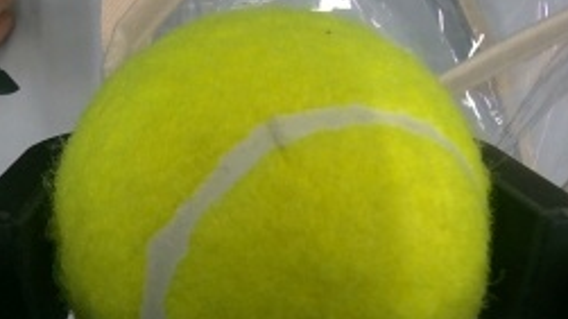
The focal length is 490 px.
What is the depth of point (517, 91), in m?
0.34
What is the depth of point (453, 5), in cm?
36.0
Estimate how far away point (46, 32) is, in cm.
37.9
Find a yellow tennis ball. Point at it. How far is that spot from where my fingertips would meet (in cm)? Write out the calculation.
Where the fingertips would meet: pixel (259, 202), depth ≈ 11.2 cm
Yellow tennis ball: pixel (272, 179), depth ≈ 5.7 cm
Ahead = object depth - fingertip depth = 5.7 - 11.2 = -5.5 cm
Right of the fingertips ≈ -0.3 cm
Down from the fingertips ≈ -0.6 cm
Straight-line distance = √(ahead² + right² + down²) = √((-5.5)² + (-0.3)² + (-0.6)²) = 5.5 cm
